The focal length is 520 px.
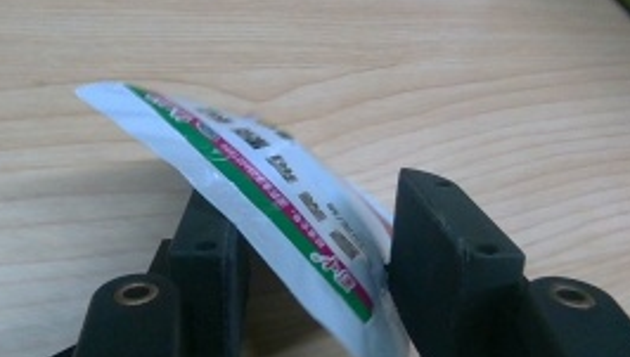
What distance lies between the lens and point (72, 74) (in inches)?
6.05

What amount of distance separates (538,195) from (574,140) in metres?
0.04

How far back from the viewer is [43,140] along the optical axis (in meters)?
0.14

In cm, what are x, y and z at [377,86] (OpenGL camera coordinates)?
(2.2, 3.3, -18.6)

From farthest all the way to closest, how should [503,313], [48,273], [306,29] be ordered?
[306,29] > [48,273] > [503,313]

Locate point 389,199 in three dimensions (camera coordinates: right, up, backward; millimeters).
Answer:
(22, -6, -156)

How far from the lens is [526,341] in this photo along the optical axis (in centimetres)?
7.0

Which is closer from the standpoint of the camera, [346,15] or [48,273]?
[48,273]

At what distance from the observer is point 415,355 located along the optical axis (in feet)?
0.38

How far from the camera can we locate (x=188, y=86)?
163mm

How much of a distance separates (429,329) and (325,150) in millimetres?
83

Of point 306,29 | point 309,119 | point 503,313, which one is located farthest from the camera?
point 306,29

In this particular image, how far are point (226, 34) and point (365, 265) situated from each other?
11.5 cm

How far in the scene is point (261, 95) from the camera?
0.17 meters

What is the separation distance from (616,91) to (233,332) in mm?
209

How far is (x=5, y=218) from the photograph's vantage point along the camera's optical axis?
0.12 m

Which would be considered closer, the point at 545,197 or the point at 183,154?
the point at 183,154

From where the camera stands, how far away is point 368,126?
173 millimetres

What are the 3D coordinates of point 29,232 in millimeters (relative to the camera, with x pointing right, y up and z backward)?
(-70, -13, -120)

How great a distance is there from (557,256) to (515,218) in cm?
1.6

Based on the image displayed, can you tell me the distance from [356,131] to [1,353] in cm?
11.7

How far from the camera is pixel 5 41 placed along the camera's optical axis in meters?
0.15

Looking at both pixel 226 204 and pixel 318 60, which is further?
pixel 318 60
